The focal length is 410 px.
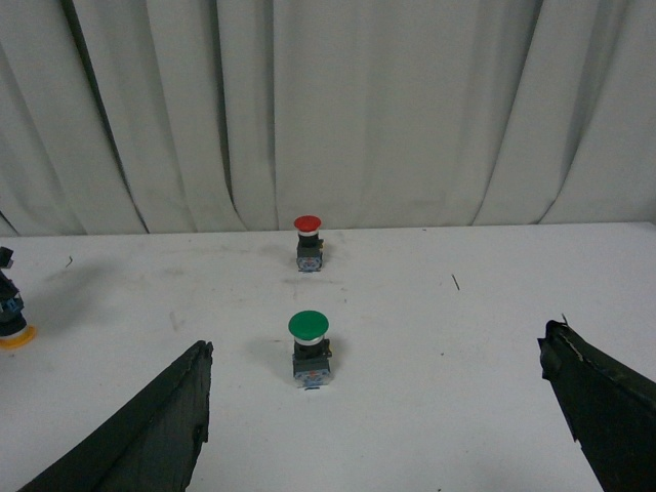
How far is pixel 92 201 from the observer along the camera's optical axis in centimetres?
66.1

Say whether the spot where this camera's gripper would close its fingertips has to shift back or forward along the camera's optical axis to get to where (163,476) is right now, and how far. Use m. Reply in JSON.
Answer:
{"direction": "back", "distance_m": 0.024}

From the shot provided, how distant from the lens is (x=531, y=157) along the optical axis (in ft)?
2.011

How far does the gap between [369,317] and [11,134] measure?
0.589 metres

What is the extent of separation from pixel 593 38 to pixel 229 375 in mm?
627

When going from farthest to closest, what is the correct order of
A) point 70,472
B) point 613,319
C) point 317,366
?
point 613,319, point 317,366, point 70,472

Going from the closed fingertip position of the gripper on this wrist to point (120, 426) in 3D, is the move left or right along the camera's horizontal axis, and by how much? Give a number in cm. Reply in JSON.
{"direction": "left", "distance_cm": 4.4}

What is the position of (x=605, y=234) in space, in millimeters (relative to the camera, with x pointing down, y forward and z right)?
(-28, 673, 460)

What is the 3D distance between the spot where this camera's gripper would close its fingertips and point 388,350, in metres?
0.374

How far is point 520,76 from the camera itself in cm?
55.2

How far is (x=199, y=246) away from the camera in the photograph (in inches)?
26.26

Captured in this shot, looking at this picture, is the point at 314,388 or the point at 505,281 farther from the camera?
the point at 505,281

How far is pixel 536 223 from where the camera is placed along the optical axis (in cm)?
70.2

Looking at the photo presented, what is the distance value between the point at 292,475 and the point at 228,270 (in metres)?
0.333

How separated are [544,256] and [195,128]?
21.71 inches

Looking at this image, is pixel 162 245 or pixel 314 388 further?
pixel 162 245

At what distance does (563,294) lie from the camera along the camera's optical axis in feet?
1.762

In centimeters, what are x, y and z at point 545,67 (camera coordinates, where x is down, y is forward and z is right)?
(-24.4, 53.7, 28.8)

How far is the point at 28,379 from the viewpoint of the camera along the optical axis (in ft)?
1.419

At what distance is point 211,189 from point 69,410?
1.181 ft

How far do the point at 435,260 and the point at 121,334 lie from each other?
43.7 centimetres

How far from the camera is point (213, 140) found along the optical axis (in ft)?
1.933

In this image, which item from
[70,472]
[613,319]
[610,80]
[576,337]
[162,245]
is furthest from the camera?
[162,245]

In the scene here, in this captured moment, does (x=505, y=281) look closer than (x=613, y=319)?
No

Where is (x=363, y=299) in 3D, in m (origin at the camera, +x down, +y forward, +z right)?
(0.064, 0.537, 0.045)

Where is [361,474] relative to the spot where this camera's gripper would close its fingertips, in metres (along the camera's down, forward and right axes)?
(0.163, 0.237, 0.019)

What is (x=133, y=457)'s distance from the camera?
0.067 meters
